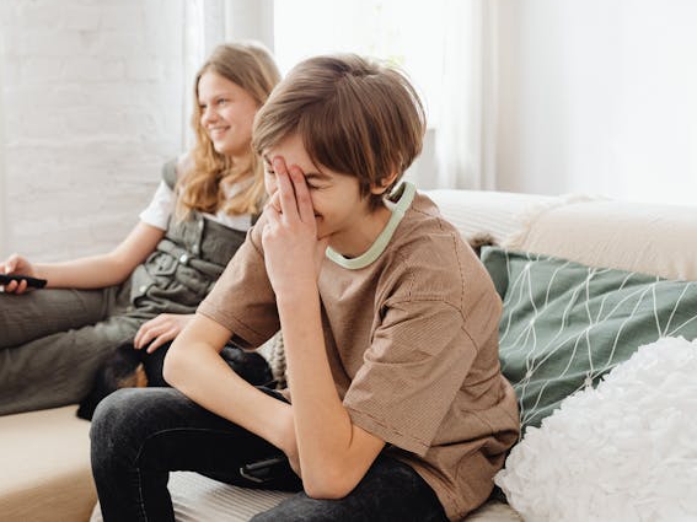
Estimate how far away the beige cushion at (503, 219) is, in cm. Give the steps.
Edge pixels: (423, 192), (564, 201)
Actual size ≈ 29.1 cm
Apparent size = sqrt((564 - 423)^2 + (201 - 192)^2) = 141 px
Focal length ≈ 850 px
Distance from the camera = focal length * actual size / apparent size = 850 * 29.1 / 141 = 175.4 cm
